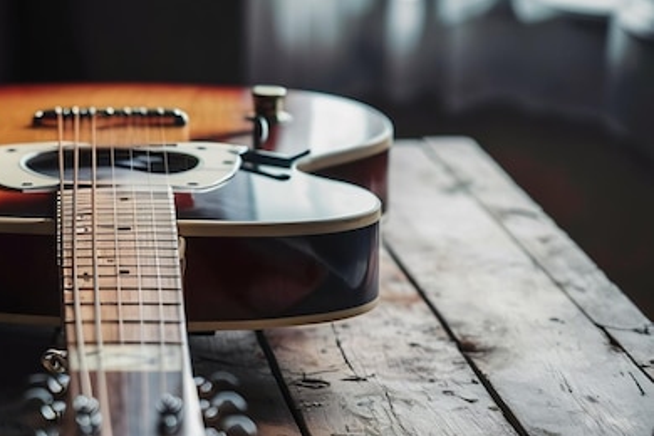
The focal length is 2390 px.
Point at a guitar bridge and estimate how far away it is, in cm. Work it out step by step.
Pixel: (116, 116)
Opposite edges: (34, 114), (186, 116)
Span in pixels = sqrt((186 - 34)^2 + (116 - 114)^2) = 152 px
Actual span: about 10.5 cm
Distance from the camera = focal length * actual span / span in pixels = 2390 * 10.5 / 152 = 165.1 cm
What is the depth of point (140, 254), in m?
1.314
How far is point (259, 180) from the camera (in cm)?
147.8
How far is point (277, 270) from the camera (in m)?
1.379
